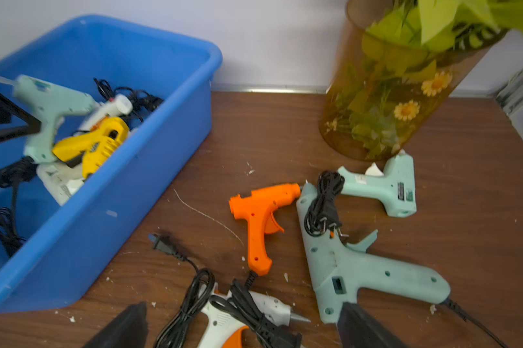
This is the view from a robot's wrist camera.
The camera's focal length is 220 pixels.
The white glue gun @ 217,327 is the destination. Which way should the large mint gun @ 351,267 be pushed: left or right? left
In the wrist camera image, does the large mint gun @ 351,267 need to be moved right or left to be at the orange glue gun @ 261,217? left
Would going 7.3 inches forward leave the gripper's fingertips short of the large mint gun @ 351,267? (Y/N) N
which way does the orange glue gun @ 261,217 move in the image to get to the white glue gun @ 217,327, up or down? down
